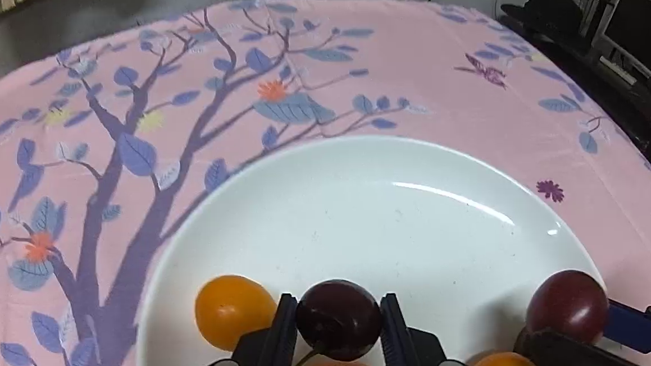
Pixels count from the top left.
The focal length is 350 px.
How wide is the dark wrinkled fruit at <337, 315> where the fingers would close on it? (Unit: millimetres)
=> Maybe 28 mm.
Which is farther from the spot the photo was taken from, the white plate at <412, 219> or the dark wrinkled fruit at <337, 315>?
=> the white plate
